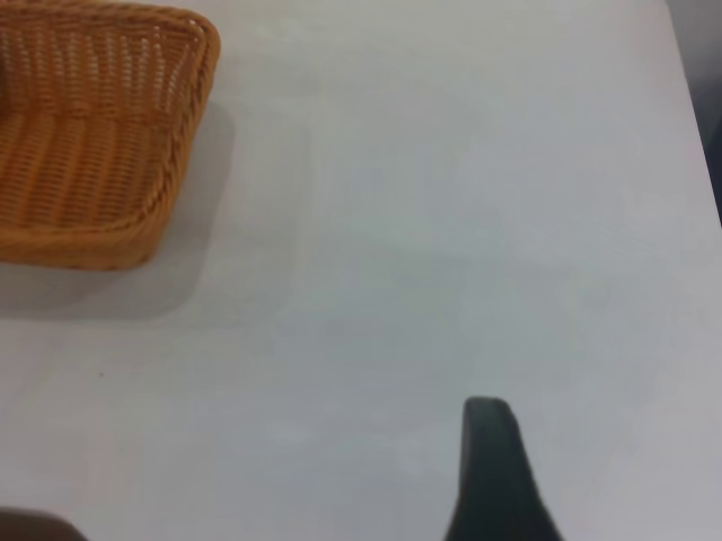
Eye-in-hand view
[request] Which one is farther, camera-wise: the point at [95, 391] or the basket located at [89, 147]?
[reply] The more distant is the basket located at [89, 147].
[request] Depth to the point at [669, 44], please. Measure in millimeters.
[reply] 652 mm from the camera.
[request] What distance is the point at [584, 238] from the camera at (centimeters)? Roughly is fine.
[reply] 52 cm, roughly.
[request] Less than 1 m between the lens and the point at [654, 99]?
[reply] Yep.
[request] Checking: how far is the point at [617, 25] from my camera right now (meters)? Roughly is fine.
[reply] It's 0.66 m away.
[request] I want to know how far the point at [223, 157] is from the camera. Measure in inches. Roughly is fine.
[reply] Roughly 21 in.
